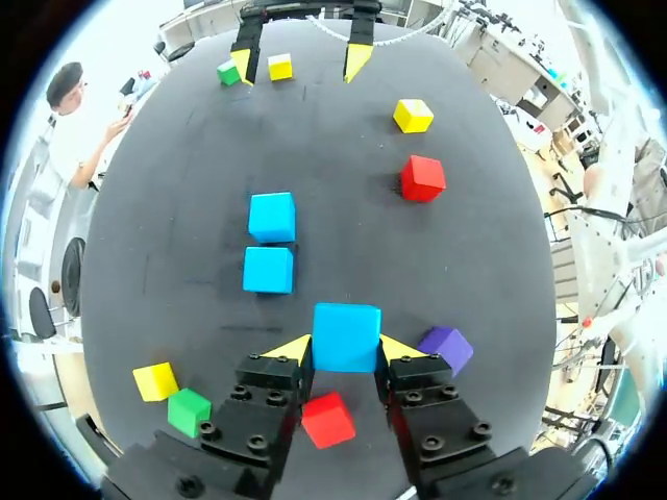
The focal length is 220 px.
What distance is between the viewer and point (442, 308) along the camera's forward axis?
0.574 ft

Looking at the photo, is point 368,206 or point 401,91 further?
point 401,91

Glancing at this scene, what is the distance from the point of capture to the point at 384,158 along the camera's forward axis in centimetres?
20.4

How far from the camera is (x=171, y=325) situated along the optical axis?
0.148 meters

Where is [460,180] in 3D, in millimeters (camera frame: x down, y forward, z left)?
(-82, 209, -129)

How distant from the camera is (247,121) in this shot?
0.666 feet

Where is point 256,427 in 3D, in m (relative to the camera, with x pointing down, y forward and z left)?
(0.050, 0.045, 0.025)

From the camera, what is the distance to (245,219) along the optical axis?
6.98 inches

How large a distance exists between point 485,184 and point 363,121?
0.528 ft

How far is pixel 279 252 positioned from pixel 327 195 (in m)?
0.074

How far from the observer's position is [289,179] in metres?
0.189

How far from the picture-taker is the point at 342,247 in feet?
0.589

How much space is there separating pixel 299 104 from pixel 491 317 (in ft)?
1.037

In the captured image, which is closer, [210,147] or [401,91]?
[210,147]

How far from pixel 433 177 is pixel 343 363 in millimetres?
159

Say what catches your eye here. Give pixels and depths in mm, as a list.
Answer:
- held blue cube (346, 334): 94 mm
- red cube (328, 420): 120 mm

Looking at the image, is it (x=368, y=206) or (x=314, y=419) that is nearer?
(x=314, y=419)

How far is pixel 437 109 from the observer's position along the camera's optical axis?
0.234 metres
